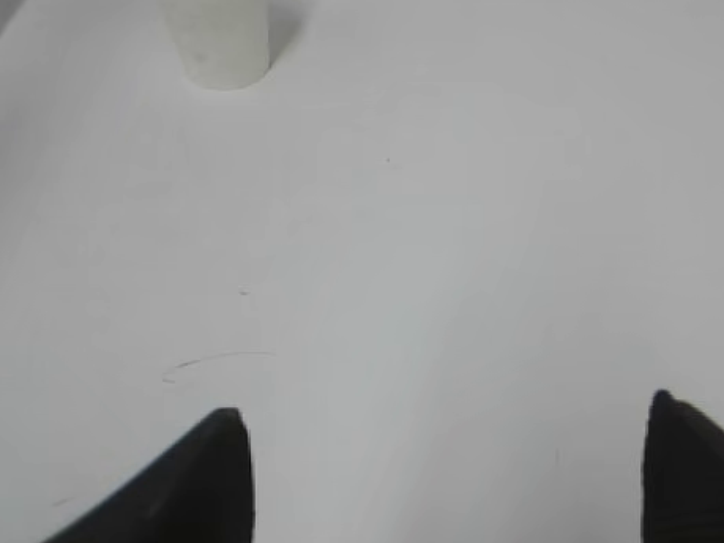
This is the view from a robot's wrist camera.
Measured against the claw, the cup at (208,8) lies left.
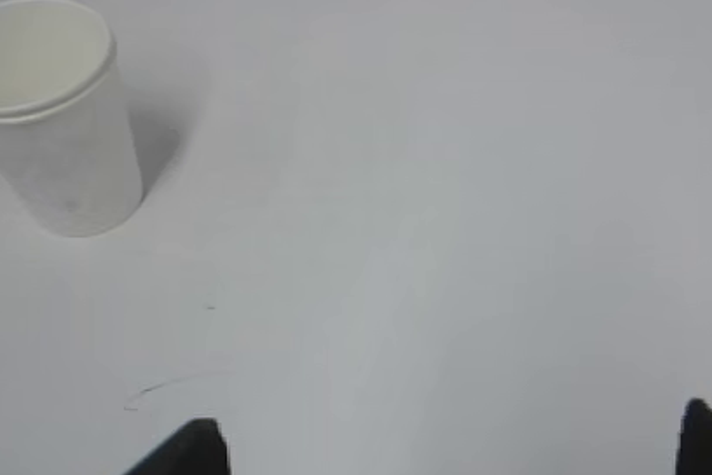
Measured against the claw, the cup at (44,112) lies left.
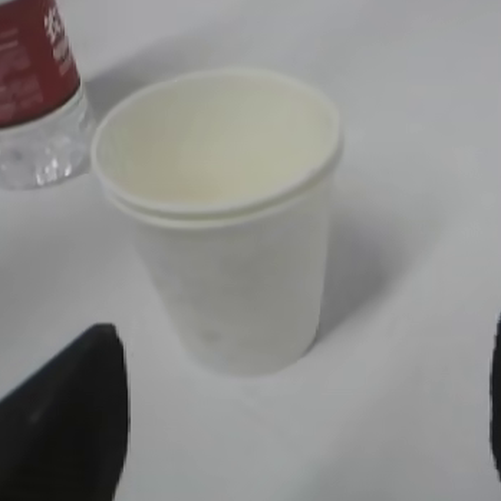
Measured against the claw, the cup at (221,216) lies left.
